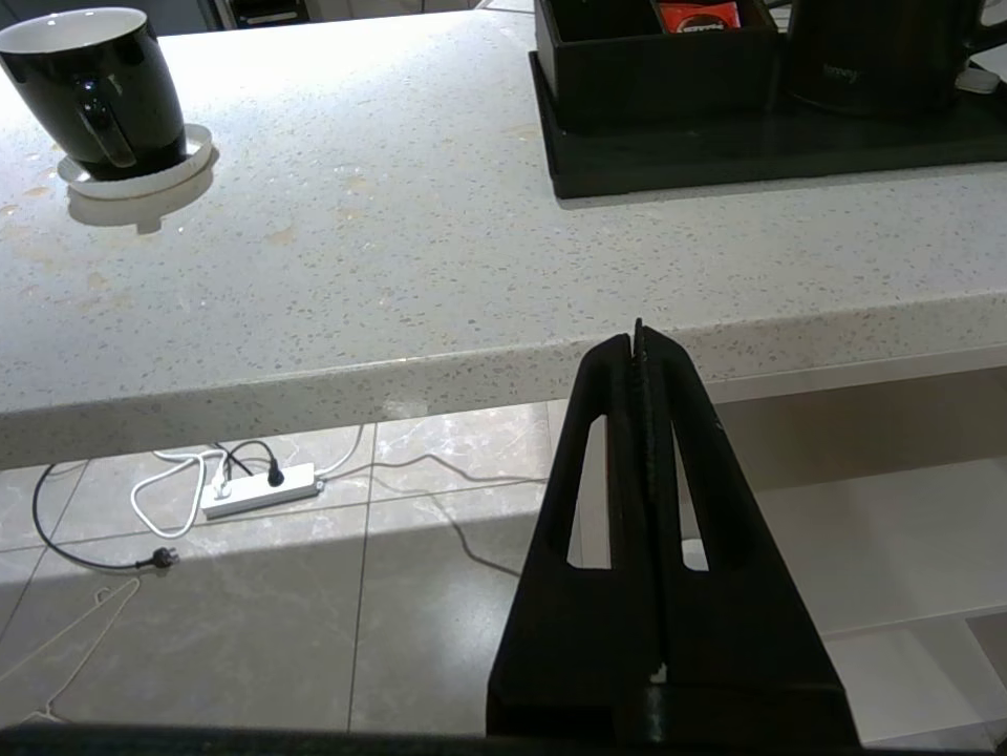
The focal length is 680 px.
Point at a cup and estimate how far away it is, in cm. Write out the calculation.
Pixel: (79, 56)
Edge pixels: (36, 116), (167, 68)
Apparent size = √((167 - 36)² + (116 - 68)²) = 140 px
Physical size ≈ 8.4 cm
Depth = focal length × physical size / apparent size = 680 × 8.4 / 140 = 40.8 cm
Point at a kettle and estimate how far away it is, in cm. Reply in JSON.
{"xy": [876, 50], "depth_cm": 46.9}
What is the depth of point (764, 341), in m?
0.341
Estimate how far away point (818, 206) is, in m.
0.410
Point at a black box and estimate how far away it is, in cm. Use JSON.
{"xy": [634, 75], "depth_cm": 47.5}
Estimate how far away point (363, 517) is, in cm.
134.0
